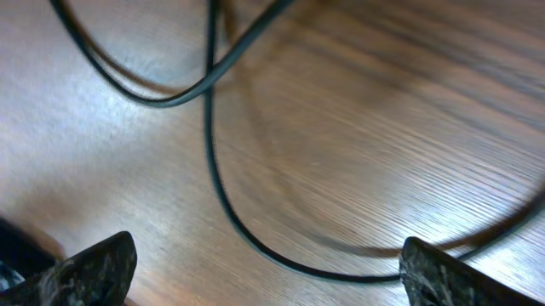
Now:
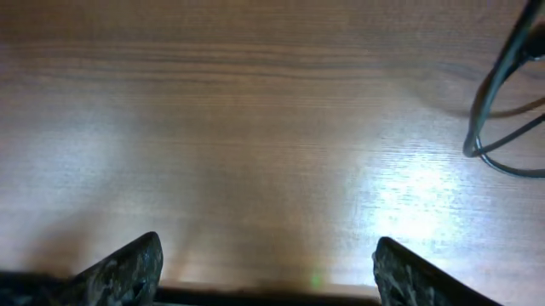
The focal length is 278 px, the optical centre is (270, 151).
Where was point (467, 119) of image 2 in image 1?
out of view
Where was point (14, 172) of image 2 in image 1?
[39, 104]
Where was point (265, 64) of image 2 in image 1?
out of view
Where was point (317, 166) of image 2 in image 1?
out of view
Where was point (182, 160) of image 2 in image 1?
[307, 218]
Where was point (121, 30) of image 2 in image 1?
out of view
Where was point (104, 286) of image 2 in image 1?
on the gripper
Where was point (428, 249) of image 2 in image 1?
out of view
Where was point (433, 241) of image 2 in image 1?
out of view
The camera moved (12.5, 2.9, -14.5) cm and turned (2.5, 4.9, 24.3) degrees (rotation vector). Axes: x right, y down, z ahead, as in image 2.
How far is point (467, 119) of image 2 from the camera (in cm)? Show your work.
In image 1: out of view, so can't triangulate
Depth by eye ~ 25.9 cm
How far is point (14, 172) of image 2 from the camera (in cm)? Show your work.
In image 1: (39, 104)
Lens distortion: small
With the camera's turn undone = (39, 104) rotated by (-2.5, -4.9, -24.3) degrees = (0, 225)
Shift in y = 225 - 172 = 53 px
Pixels from centre = 225 - 151 = 74 px
Depth = (focal length * move down - pixels from centre * move ahead) / shift = (278 * 2.9 - 74 * (-14.5)) / 53 = (806.2 - (-1073)) / 53 = 1879.2 / 53 = 35.5 cm
